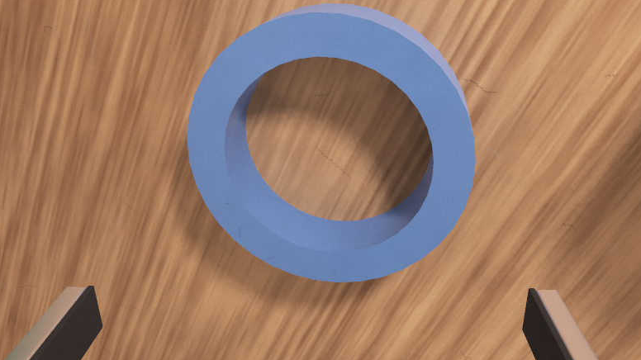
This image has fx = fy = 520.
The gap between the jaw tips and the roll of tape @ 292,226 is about 88 millimeters.
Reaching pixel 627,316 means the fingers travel 127 millimeters right, 65 millimeters down and 79 millimeters forward.
